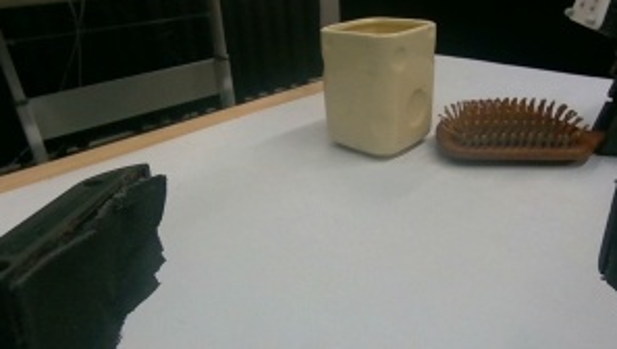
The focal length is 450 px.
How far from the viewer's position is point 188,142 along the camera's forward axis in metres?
0.475

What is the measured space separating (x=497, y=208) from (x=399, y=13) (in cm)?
142.2

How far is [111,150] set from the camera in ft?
1.686

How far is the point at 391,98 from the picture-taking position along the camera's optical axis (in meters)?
0.372

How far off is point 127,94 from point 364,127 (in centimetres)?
155.9

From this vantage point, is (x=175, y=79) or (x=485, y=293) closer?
(x=485, y=293)

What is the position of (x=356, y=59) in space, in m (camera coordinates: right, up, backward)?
(0.040, 0.096, -0.370)

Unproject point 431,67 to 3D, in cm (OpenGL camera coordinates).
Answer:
(11.0, 9.6, -39.5)

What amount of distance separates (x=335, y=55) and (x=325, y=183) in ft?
0.365

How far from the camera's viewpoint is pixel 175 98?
1.870 meters

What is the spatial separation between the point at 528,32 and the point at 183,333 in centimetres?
134.9

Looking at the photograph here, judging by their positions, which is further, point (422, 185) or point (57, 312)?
point (422, 185)

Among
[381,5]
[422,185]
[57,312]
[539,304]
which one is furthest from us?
[381,5]

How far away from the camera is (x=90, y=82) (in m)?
1.862

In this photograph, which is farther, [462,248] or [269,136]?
[269,136]

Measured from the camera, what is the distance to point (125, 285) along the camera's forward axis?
0.284 ft

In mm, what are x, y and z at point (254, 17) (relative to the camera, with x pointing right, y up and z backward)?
(-285, 840, -2417)

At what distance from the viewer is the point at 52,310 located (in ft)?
0.216

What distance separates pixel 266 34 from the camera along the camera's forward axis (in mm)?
2513

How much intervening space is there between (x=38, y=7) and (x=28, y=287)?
192.0cm

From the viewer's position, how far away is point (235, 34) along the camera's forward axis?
2389 mm

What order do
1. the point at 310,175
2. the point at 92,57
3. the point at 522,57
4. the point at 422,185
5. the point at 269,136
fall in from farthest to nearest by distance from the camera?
the point at 92,57 → the point at 522,57 → the point at 269,136 → the point at 310,175 → the point at 422,185
